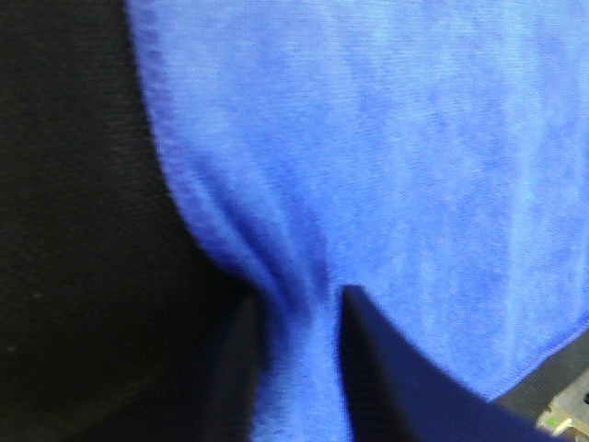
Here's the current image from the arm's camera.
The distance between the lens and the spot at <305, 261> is 13 cm.
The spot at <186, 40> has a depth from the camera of 10 cm.
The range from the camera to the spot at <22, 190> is 9 cm.
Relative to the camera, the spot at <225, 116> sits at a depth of 11 cm.
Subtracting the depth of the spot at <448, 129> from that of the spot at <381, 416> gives -9 cm.
